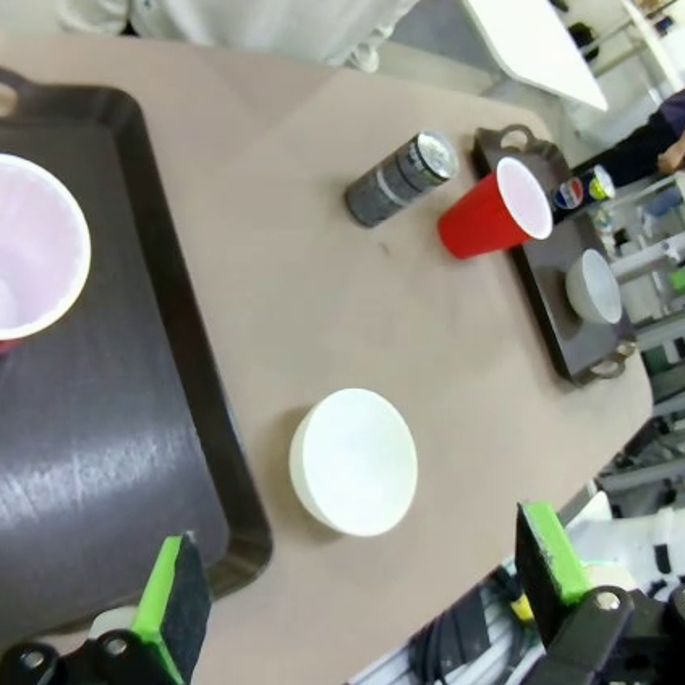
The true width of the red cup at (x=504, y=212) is 80 millimeters.
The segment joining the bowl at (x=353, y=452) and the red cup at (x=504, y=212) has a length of 307 millimeters.
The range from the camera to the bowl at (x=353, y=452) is 436 millimeters.
